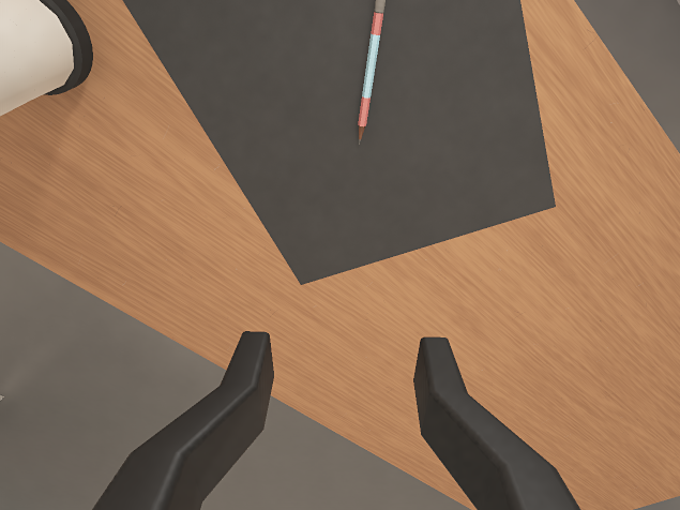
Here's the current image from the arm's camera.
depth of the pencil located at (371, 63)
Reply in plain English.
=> That's 363 millimeters.
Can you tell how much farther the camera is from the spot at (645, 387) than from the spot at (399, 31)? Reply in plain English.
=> My estimate is 242 millimeters.
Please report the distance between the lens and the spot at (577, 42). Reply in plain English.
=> It's 350 millimeters away.
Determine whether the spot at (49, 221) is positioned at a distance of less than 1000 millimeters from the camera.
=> Yes
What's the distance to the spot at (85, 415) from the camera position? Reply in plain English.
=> It's roughly 2374 millimeters from the lens.
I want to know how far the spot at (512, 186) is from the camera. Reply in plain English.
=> Around 429 millimeters.
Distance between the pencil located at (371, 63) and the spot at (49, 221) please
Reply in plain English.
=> My estimate is 405 millimeters.
